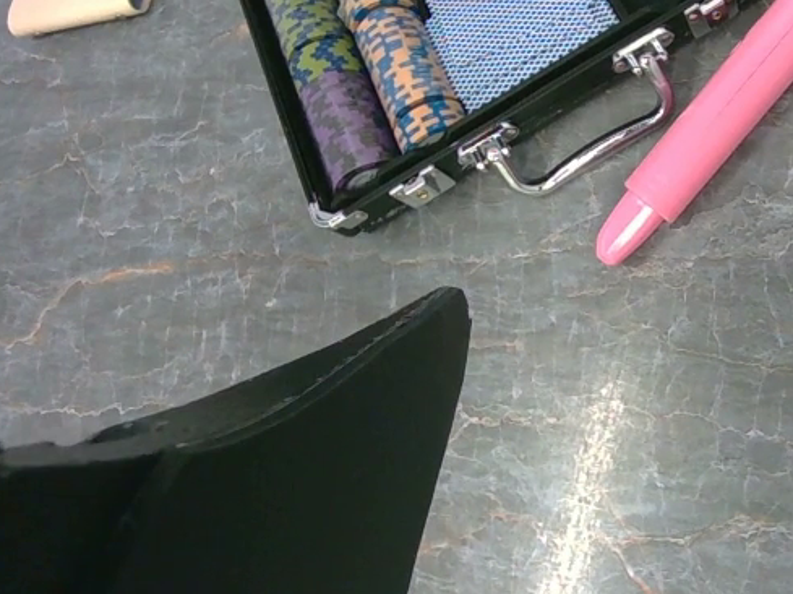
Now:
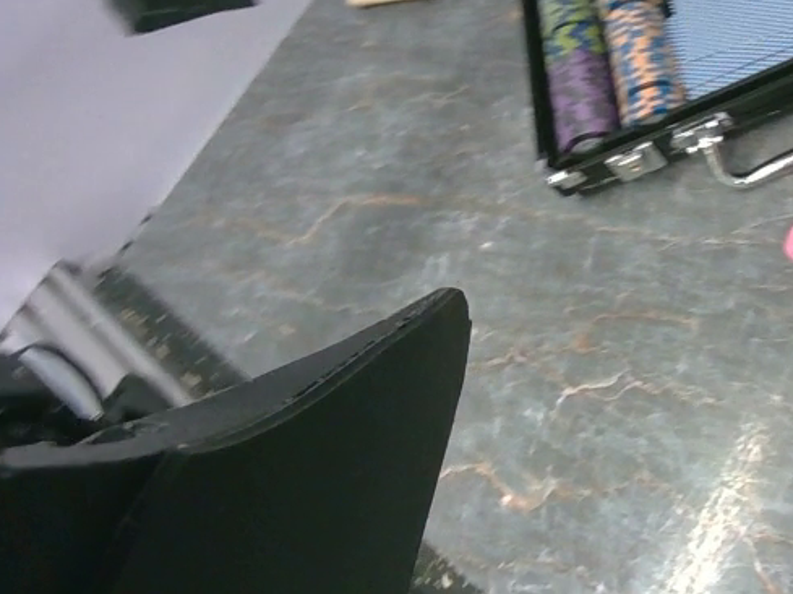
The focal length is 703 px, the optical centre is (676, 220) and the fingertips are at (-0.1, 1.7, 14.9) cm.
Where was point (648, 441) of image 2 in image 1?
[497, 476]
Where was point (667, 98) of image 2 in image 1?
[442, 114]
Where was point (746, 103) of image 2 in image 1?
[529, 106]
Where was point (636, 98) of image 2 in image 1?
[408, 119]
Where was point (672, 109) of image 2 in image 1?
[450, 126]
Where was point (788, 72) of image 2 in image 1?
[567, 68]
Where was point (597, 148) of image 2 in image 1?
[375, 180]
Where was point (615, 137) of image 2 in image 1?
[393, 165]
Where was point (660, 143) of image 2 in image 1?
[445, 164]
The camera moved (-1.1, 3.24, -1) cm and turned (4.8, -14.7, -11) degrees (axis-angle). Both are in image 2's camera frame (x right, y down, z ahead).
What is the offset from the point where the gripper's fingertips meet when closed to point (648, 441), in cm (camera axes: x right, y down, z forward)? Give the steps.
Same point in image 1: (497, 476)
Lens distortion: small
With the camera's turn undone = (497, 476) rotated by (-4.8, 14.7, 11) degrees = (627, 511)
Disparity in y = 511 − 441 = 70 px
Pixels from centre = 511 − 220 = 291 px
Depth = (focal length × move down − pixels from centre × move ahead) / disparity = (703 × 3.24 − 291 × (-1)) / 70 = (2277.72 − (-291)) / 70 = 2568.72 / 70 = 36.7 cm
Right of the camera = (x − centre x) × depth / focal length = (648 − 676) × 36.7 / 703 = -1.5 cm
Down from the camera = (y − centre y) × depth / focal length = (441 − 220) × 36.7 / 703 = 11.5 cm
From the fingertips = (right, down, depth) − fingertips = (-1.5, 11.5, 36.7) − (-0.1, 1.7, 14.9) = (-1.4, 9.8, 21.8) cm
Between the fingers? no
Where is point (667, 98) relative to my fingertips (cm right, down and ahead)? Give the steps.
Same point in image 1: (442, 114)
Lens distortion: small
With the camera's turn undone = (442, 114) rotated by (-4.8, 14.7, 11) degrees = (648, 154)
Disparity in y = 154 − 98 = 56 px
Pixels from centre = 154 − 220 = -66 px
Depth = (focal length × move down − pixels from centre × move ahead) / disparity = (703 × 3.24 − (-66) × (-1)) / 56 = (2277.72 − 66) / 56 = 2211.72 / 56 = 39.5 cm
Right of the camera = (x − centre x) × depth / focal length = (667 − 676) × 39.5 / 703 = -0.5 cm
Down from the camera = (y − centre y) × depth / focal length = (98 − 220) × 39.5 / 703 = -6.9 cm
From the fingertips = (right, down, depth) − fingertips = (-0.5, -6.9, 39.5) − (-0.1, 1.7, 14.9) = (-0.4, -8.6, 24.6) cm
Between the fingers? no
